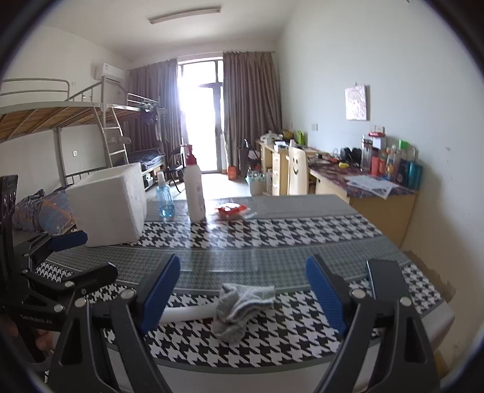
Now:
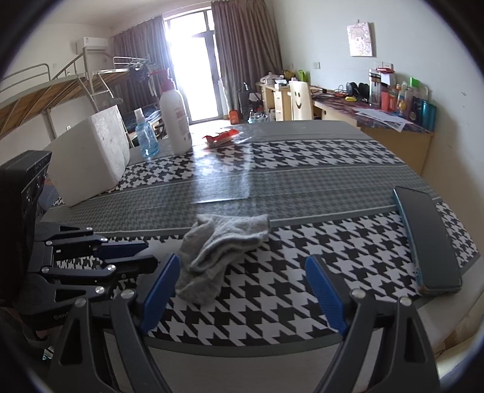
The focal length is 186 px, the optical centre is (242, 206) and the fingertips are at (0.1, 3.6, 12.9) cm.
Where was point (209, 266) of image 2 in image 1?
[239, 319]
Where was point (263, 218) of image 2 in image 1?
[272, 288]
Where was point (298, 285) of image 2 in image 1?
[293, 330]
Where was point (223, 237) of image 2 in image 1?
[248, 301]
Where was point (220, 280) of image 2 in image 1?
[244, 328]
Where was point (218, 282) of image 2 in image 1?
[243, 329]
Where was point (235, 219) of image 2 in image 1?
[252, 289]
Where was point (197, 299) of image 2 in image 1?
[230, 339]
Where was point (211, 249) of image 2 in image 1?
[241, 309]
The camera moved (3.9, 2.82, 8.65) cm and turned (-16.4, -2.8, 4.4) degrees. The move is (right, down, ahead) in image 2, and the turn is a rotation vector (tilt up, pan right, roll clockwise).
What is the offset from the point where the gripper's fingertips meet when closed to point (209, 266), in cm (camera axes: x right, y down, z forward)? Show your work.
Match in image 1: (239, 319)
Lens distortion: significant, but it mostly cancels in the depth
With the camera's turn undone = (239, 319) rotated by (16.4, 2.8, -4.4) degrees = (254, 255)
Parallax in x = 254 - 209 = 45 px
Pixels from centre = 254 - 242 = 12 px
Depth = (focal length * move right - pixels from centre * move ahead) / parallax = (186 * 3.9 - 12 * 8.65) / 45 = (725.4 - 103.8) / 45 = 621.6 / 45 = 13.8 cm
Right of the camera: about -2.6 cm
Down from the camera: about 4.7 cm
Offset = (right, down, depth) - fingertips = (-2.6, 4.7, 13.8) - (0.1, 3.6, 12.9) = (-2.7, 1.1, 0.9) cm
If I closed now, would that point be between the fingertips? maybe
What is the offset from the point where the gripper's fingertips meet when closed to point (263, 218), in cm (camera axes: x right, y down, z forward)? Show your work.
Match in image 1: (272, 288)
Lens distortion: too large to triangulate
Depth: about 16.5 cm
Right of the camera = (x - centre x) * depth / focal length = (263 - 242) * 16.5 / 186 = 1.9 cm
Down from the camera = (y - centre y) * depth / focal length = (218 - 206) * 16.5 / 186 = 1.1 cm
Offset = (right, down, depth) - fingertips = (1.9, 1.1, 16.5) - (0.1, 3.6, 12.9) = (1.8, -2.5, 3.6) cm
If I closed now, would that point be between the fingertips? no
